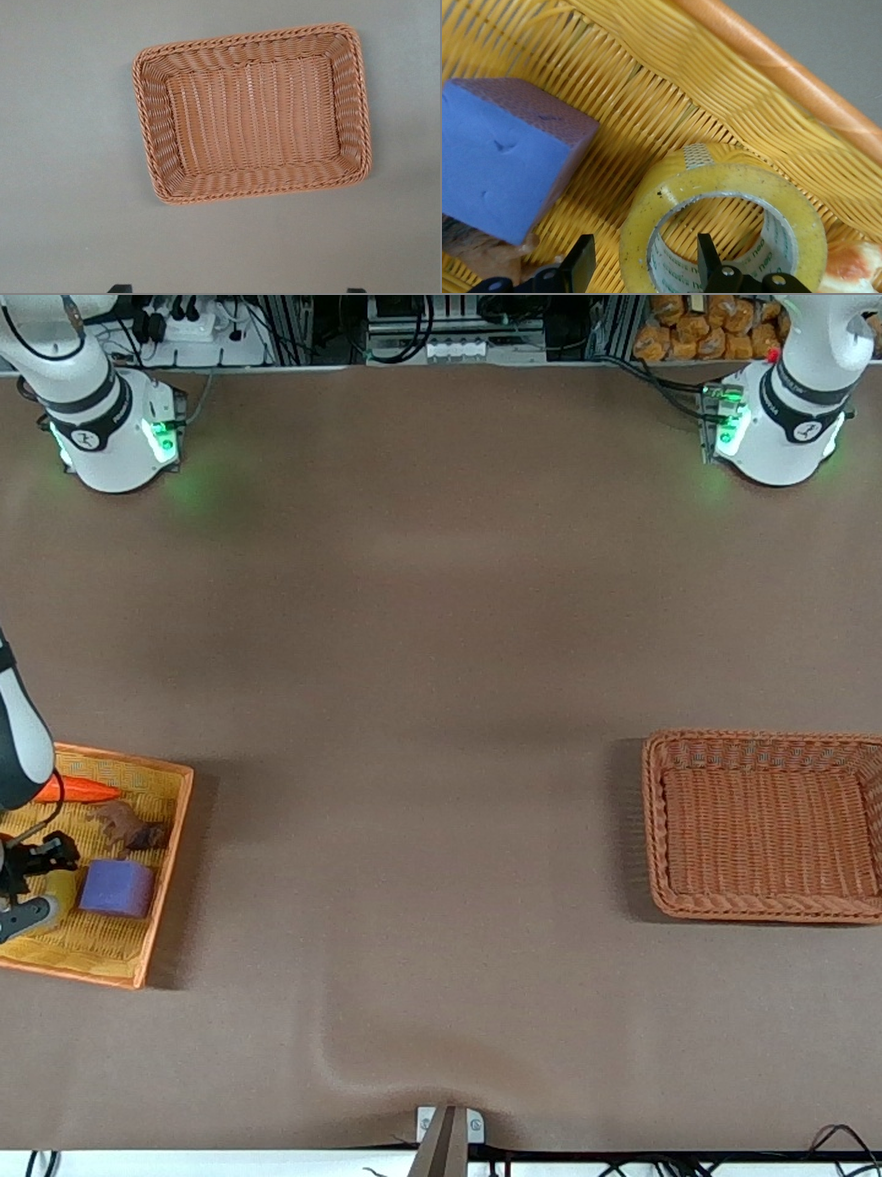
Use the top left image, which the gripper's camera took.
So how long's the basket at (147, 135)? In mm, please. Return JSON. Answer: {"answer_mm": 344}
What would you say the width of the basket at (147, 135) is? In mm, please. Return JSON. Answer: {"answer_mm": 244}
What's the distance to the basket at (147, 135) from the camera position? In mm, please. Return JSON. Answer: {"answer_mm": 558}
